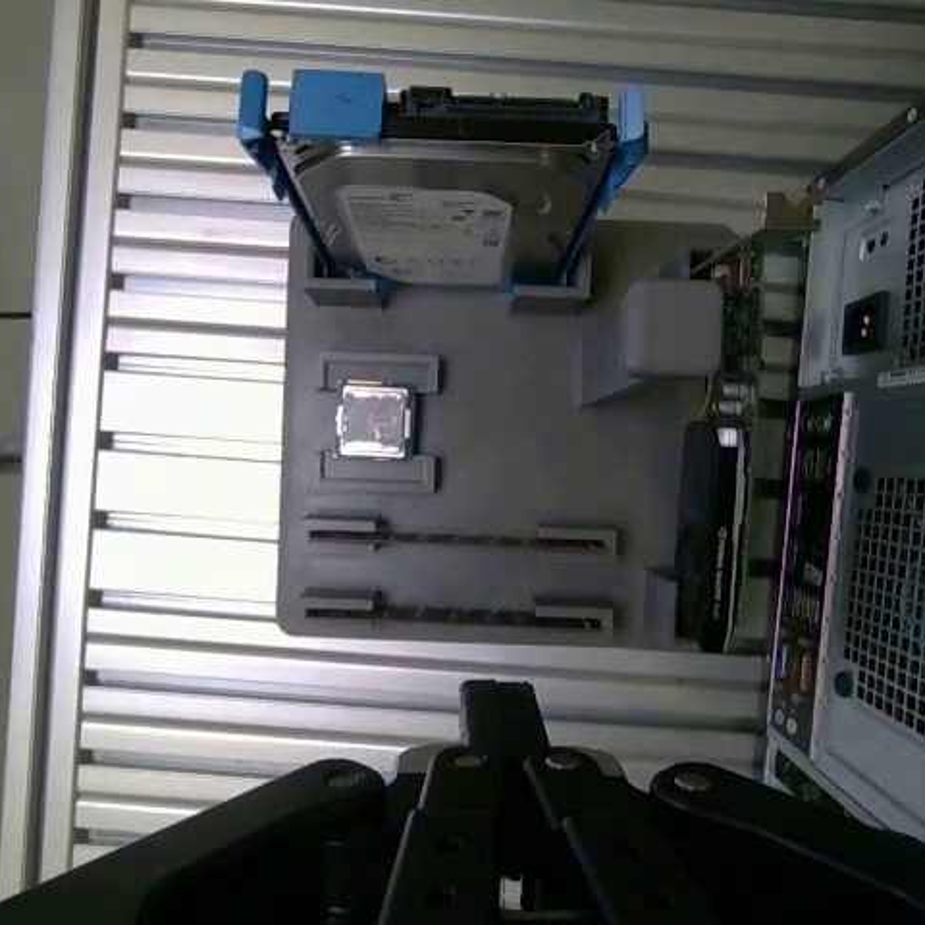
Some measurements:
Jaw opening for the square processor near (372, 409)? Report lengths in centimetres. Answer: 3.5
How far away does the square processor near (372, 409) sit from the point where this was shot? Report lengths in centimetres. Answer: 35.6
